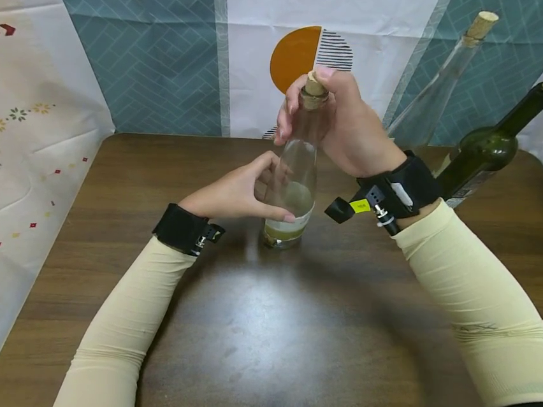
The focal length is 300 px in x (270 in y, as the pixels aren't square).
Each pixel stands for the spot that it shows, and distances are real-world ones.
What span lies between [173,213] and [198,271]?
15.9cm

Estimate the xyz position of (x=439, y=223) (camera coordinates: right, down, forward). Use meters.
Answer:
(0.170, 0.023, 0.308)

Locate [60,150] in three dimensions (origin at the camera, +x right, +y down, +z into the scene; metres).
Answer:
(-0.454, -0.127, 0.637)

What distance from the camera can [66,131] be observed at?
0.617 meters

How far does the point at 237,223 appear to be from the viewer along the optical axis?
54.5 cm

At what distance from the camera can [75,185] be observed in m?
0.698

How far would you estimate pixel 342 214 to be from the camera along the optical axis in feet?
1.113

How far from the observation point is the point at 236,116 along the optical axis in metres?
0.649

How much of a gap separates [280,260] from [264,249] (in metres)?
0.036

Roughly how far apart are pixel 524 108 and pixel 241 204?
38.9 cm

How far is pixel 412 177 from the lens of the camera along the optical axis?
29.4 centimetres

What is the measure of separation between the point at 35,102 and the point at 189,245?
445 millimetres

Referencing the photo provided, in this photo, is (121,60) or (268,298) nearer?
(268,298)

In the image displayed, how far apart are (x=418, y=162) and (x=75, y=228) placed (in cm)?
54.7

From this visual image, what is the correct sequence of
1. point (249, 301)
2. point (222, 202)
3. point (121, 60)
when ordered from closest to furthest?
point (222, 202) → point (249, 301) → point (121, 60)

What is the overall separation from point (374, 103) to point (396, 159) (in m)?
0.368

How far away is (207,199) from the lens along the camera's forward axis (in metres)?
0.394

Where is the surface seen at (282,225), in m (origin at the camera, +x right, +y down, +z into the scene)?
(0.017, 0.037, 0.456)

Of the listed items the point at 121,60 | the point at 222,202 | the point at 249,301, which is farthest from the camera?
the point at 121,60

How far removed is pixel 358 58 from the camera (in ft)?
1.810

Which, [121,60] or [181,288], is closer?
[181,288]

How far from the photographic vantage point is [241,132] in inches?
26.76
